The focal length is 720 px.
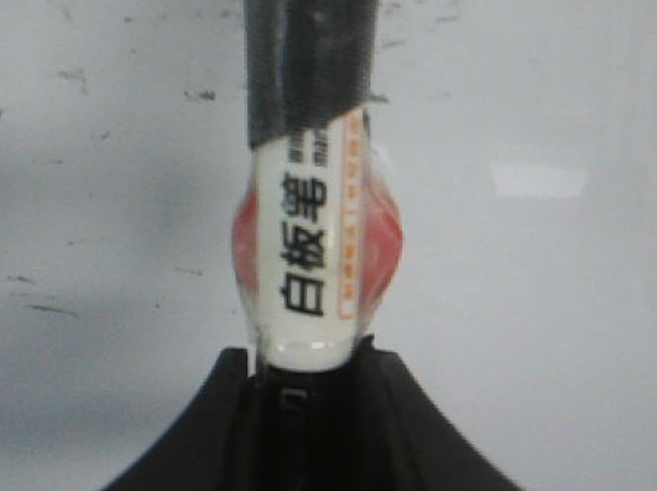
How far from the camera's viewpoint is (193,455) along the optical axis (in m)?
0.084

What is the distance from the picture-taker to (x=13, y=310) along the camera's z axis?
208 mm

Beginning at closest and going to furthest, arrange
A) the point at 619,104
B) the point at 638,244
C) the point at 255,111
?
the point at 255,111, the point at 619,104, the point at 638,244

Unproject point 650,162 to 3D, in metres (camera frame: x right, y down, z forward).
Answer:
(0.081, -0.021, 0.183)

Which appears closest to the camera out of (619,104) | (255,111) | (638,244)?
(255,111)

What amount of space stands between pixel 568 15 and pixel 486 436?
0.155m

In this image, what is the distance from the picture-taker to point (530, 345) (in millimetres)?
225

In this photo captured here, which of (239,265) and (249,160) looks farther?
(249,160)

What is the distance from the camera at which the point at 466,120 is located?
0.566 ft

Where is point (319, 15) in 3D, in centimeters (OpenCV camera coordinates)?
(-0.1, -2.8, 8.6)

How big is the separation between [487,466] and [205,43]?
0.361 ft

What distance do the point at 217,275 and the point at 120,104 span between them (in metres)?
0.057

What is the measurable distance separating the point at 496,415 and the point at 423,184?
10.4 cm

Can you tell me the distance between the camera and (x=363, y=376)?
10.9cm

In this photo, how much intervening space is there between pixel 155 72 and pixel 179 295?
7.1cm

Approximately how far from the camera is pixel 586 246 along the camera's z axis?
20.0 centimetres

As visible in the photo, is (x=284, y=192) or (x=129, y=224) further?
(x=129, y=224)

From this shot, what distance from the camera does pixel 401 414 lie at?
9.7 cm

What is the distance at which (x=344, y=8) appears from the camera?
87 mm

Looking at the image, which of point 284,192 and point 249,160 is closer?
point 284,192

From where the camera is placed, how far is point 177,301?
207mm

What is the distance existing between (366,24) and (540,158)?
0.336 feet

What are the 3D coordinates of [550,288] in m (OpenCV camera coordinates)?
(0.064, 0.012, 0.210)
